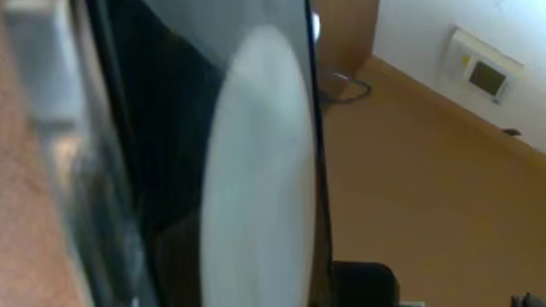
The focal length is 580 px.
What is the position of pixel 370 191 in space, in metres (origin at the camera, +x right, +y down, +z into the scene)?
(0.173, 0.068, 1.021)

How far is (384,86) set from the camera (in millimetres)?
1103

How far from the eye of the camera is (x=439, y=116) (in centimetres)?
106.5

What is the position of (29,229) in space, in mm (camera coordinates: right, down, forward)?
(-186, 58, 497)

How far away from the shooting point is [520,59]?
828 millimetres

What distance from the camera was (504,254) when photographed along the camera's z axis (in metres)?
0.95

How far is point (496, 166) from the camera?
1.01 m

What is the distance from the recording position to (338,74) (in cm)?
99.0

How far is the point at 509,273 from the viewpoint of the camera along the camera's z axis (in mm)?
933

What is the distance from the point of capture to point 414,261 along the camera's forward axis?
964 mm

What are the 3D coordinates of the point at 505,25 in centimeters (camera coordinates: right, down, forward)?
(33.5, -18.4, 78.6)

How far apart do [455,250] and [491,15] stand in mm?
405

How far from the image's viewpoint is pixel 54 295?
0.60 metres
